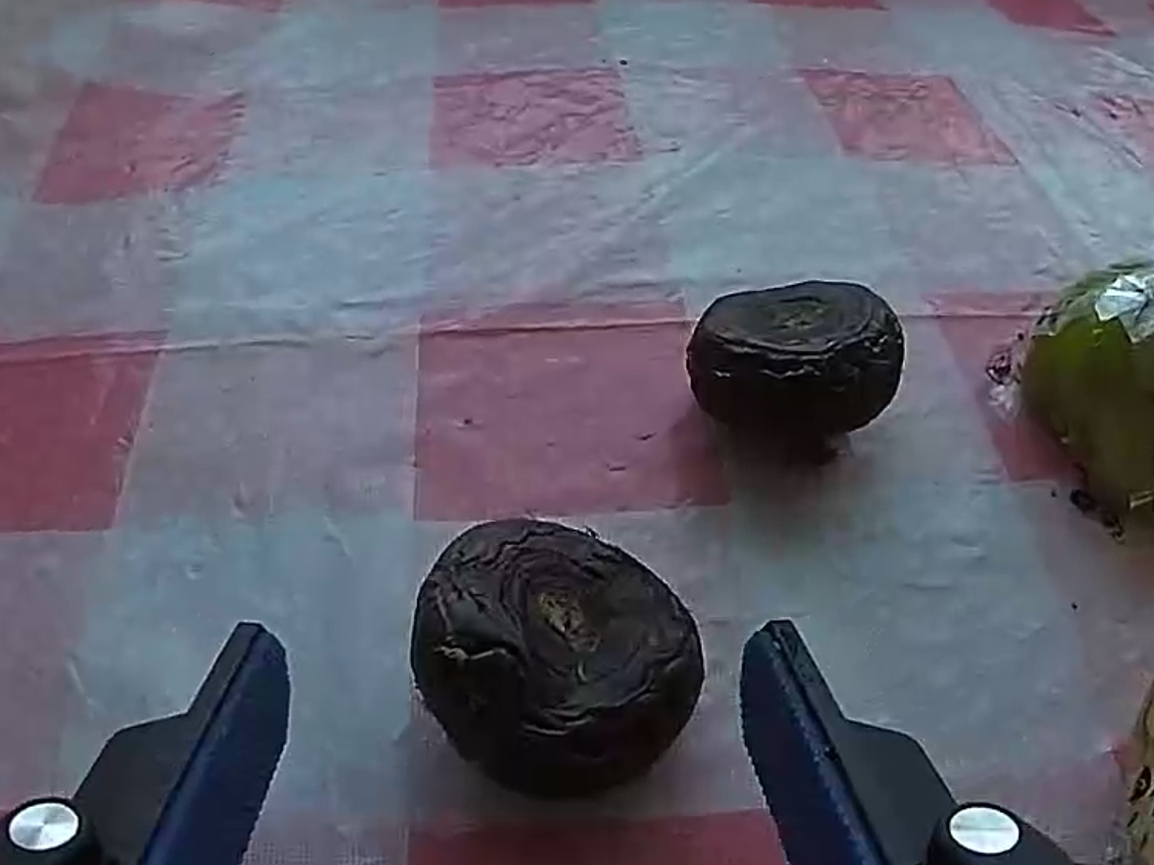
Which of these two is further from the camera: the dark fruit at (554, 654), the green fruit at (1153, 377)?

the green fruit

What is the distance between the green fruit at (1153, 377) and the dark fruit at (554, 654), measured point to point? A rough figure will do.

~5in

